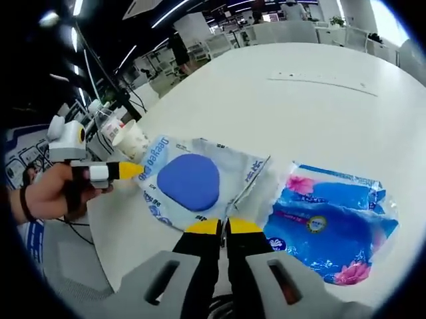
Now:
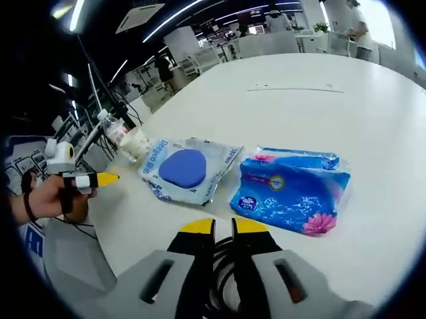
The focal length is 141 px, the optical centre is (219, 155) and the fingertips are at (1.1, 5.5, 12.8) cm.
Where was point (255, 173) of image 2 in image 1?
[291, 211]
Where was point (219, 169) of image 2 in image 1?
[237, 191]
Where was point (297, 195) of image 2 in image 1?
[338, 241]
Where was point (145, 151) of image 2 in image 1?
[142, 151]
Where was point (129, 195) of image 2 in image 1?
[125, 206]
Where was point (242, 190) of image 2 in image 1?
[269, 228]
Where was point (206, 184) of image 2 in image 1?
[219, 211]
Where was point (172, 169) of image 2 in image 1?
[173, 180]
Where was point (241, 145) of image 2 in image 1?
[268, 156]
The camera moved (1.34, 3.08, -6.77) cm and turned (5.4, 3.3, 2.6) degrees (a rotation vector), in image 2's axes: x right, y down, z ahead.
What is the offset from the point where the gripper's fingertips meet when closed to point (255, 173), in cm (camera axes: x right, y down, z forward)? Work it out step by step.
In image 1: (291, 211)
Lens distortion: too large to triangulate
Estimated depth ≈ 16.5 cm
Right of the camera = (x − centre x) × depth / focal length = (255 − 219) × 16.5 / 141 = 4.2 cm
Down from the camera = (y − centre y) × depth / focal length = (173 − 155) × 16.5 / 141 = 2.1 cm
From the fingertips = (right, down, depth) − fingertips = (4.2, 2.1, 16.5) − (1.1, 5.5, 12.8) = (3.1, -3.4, 3.7) cm
Between the fingers? no
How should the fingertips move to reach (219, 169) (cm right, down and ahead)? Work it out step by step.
In image 1: (237, 191)
Lens distortion: small
Corrected for the turn = (237, 191) rotated by (-5.4, -3.3, -2.6) degrees = (231, 205)
Parallax in y = 205 − 169 = 36 px
Pixels from centre = 205 − 155 = 50 px
Depth = (focal length × move down − pixels from centre × move ahead) / parallax = (141 × 3.08 − 50 × (-6.77)) / 36 = (434.28 − (-338.5)) / 36 = 772.78 / 36 = 21.5 cm
Right of the camera = (x − centre x) × depth / focal length = (219 − 219) × 21.5 / 141 = 0.0 cm
Down from the camera = (y − centre y) × depth / focal length = (169 − 155) × 21.5 / 141 = 2.1 cm
From the fingertips = (right, down, depth) − fingertips = (0.0, 2.1, 21.5) − (1.1, 5.5, 12.8) = (-1.1, -3.4, 8.7) cm
Between the fingers? no
